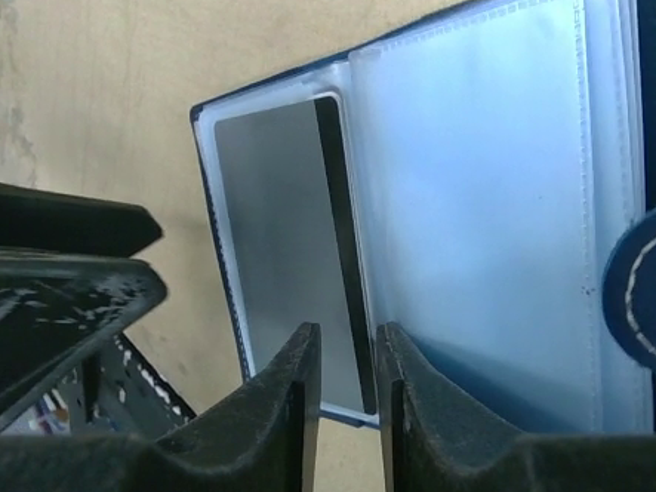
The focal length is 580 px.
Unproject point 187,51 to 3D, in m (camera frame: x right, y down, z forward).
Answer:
(-0.049, -0.068, 0.208)

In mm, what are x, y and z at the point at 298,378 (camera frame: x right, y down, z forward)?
(-5, 25, 108)

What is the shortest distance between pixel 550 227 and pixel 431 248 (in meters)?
0.029

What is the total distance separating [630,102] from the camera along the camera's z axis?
89 mm

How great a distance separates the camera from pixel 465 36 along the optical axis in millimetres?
110

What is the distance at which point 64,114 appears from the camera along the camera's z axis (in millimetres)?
313

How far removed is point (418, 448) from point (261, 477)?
2.4 cm

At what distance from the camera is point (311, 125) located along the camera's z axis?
149mm

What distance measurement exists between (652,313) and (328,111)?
87 millimetres

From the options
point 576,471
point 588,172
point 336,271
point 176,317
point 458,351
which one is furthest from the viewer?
point 176,317

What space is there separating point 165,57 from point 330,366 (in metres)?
0.133

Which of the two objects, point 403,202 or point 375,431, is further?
point 375,431

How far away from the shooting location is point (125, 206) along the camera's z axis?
0.192 metres

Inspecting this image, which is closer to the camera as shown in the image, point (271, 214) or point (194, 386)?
point (271, 214)

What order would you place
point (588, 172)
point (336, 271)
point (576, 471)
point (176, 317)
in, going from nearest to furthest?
point (576, 471), point (588, 172), point (336, 271), point (176, 317)

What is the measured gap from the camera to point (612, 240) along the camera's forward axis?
0.094m

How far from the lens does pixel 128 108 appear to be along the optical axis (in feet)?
0.831

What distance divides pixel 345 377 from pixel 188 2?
13.5 centimetres

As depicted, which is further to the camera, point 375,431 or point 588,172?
point 375,431

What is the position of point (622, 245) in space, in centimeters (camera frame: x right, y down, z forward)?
(4.6, 0.0, 8.9)

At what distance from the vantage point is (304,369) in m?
0.118

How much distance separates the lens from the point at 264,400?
9.3 cm
